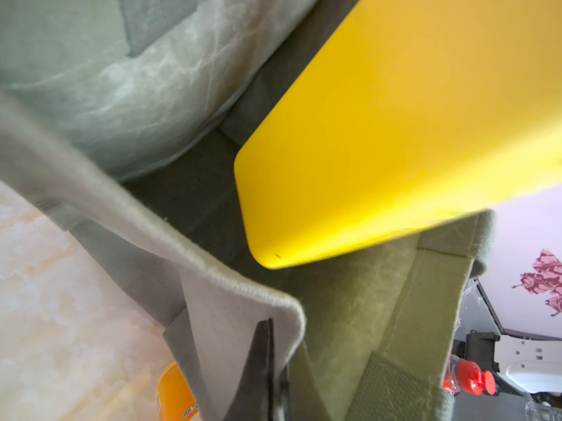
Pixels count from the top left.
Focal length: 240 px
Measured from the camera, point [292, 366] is 7 centimetres away.
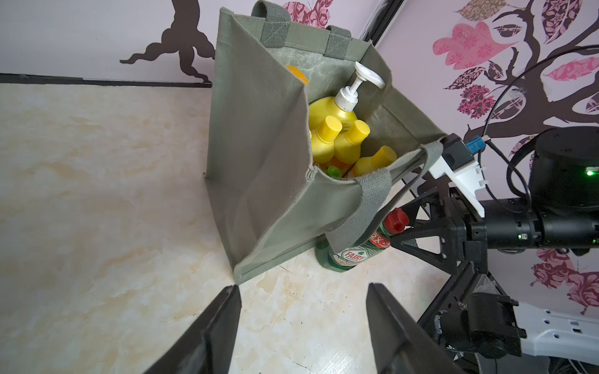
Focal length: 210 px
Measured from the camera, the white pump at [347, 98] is 34 centimetres away.
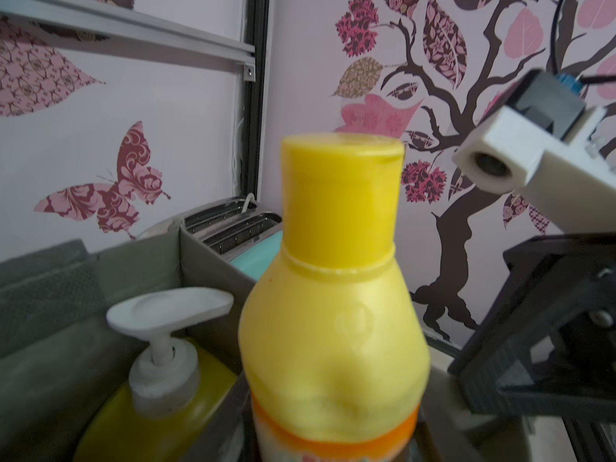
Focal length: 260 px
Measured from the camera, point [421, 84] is 44 centimetres away.
